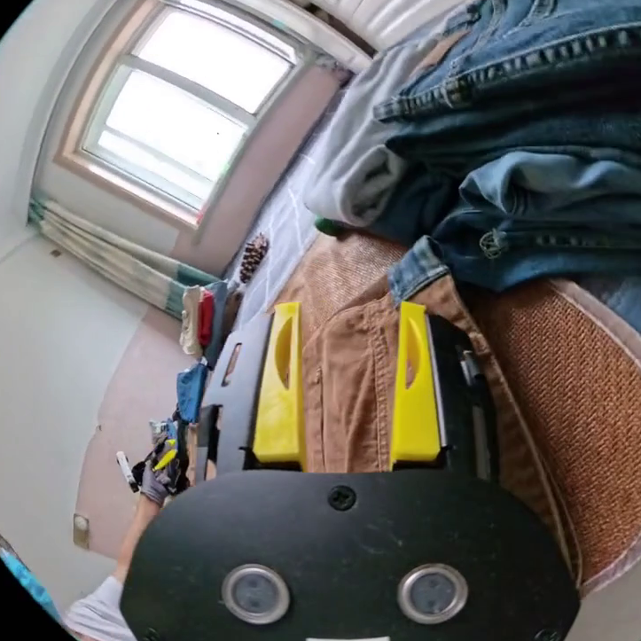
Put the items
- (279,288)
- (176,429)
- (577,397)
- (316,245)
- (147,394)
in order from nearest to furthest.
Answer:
(577,397) < (316,245) < (279,288) < (176,429) < (147,394)

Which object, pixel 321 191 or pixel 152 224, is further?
pixel 152 224

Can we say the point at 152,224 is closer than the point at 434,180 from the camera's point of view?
No

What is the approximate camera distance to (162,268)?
8.412 feet

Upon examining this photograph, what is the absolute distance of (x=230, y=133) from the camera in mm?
2365

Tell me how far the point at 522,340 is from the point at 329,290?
1.275ft

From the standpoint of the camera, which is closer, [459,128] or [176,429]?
[459,128]

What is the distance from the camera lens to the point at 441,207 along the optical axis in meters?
0.265

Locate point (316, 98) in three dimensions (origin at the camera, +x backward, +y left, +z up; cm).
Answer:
(-198.9, 13.7, 228.9)

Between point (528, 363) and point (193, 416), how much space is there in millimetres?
1437

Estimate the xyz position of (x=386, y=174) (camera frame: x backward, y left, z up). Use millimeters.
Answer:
(-307, -87, 207)

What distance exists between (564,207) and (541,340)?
0.121 m

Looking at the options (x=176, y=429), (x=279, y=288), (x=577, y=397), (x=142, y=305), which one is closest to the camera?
(x=577, y=397)

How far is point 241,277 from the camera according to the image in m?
1.501

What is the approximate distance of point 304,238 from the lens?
2.973 feet

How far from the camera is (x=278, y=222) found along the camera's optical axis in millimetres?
1523

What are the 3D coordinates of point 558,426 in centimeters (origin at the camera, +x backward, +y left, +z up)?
(-13.1, -19.0, -9.3)

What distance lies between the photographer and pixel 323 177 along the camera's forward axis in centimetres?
41.2

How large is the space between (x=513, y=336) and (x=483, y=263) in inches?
3.31

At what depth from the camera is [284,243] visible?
1.172 m

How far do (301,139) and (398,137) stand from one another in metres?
2.618

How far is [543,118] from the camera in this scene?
104mm

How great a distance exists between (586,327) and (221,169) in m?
3.282
